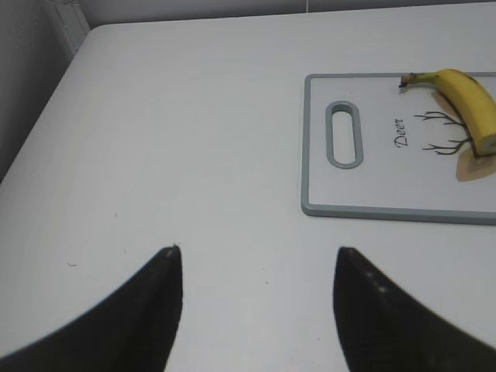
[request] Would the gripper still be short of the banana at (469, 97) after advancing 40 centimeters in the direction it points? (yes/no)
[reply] No
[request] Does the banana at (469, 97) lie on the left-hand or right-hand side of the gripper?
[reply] Right
